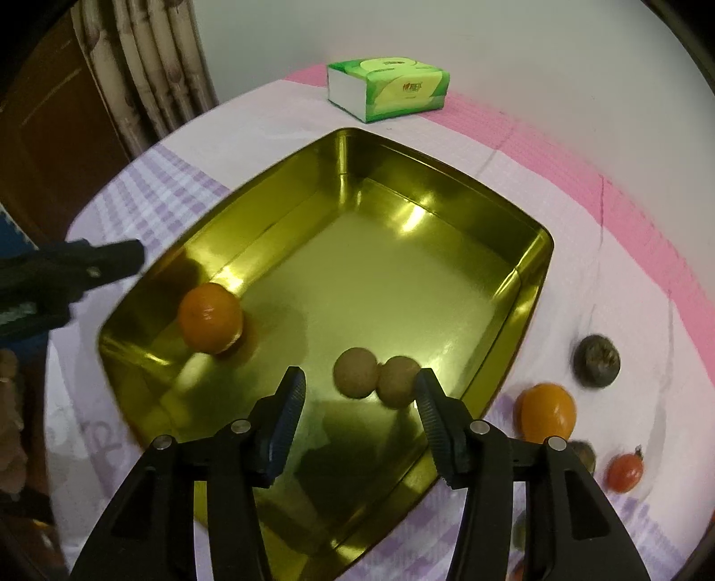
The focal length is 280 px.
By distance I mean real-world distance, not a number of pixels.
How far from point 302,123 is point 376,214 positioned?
186 millimetres

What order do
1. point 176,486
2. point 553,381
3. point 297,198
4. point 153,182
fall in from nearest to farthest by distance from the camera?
point 176,486, point 553,381, point 297,198, point 153,182

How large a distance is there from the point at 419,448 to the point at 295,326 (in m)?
0.102

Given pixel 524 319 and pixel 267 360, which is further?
pixel 267 360

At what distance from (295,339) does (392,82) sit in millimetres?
293

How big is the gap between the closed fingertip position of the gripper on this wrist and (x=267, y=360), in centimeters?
6.1

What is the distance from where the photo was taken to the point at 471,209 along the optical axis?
6.85 inches

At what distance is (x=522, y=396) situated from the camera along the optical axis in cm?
14.2

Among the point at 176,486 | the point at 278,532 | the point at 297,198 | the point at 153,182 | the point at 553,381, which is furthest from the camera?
the point at 153,182

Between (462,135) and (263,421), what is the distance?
34.7 cm

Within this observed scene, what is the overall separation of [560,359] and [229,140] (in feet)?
1.320

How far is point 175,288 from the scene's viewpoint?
15.1 cm

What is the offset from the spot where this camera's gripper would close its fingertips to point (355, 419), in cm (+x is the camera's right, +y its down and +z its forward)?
(-0.3, 2.7, 1.1)

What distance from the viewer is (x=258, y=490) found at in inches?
4.75

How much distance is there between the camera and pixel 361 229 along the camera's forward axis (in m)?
0.197

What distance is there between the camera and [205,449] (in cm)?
6.5

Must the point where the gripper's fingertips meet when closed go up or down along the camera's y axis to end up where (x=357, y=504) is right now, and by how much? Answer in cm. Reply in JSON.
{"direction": "down", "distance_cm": 7.2}

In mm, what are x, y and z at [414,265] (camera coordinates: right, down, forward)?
(38, -26, 183)

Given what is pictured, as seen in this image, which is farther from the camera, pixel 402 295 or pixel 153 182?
pixel 153 182

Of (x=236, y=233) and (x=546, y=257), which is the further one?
(x=236, y=233)

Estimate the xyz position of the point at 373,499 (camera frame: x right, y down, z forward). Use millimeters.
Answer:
(8, 105, 120)

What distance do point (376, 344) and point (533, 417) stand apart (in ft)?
0.333

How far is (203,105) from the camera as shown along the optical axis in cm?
75.5

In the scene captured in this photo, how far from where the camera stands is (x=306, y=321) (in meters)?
0.166

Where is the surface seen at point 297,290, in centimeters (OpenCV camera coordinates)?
(-4.0, -0.8, 17.5)

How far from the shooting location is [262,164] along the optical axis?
23.7cm

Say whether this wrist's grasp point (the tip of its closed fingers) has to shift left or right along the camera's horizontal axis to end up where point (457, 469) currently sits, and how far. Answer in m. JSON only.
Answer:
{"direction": "right", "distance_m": 0.025}
